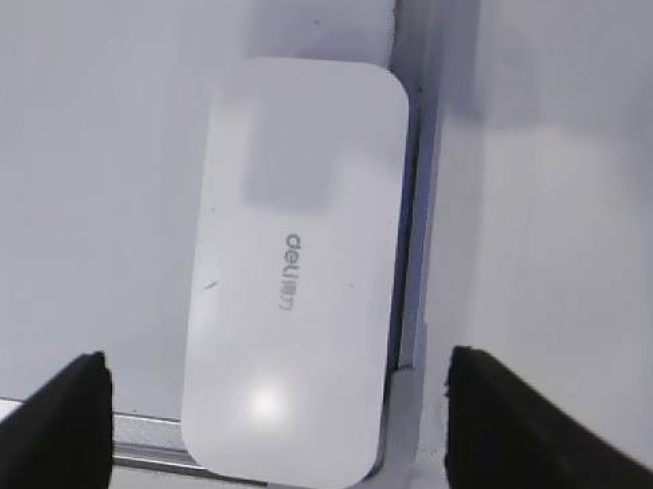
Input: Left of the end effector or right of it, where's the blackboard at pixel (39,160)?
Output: Left.
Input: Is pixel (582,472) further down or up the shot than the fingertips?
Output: Down.
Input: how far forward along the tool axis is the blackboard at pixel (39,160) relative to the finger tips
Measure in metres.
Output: 0.140 metres.
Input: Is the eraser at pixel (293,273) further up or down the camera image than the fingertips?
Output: Up.
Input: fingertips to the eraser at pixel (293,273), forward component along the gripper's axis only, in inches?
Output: 3.5 inches.
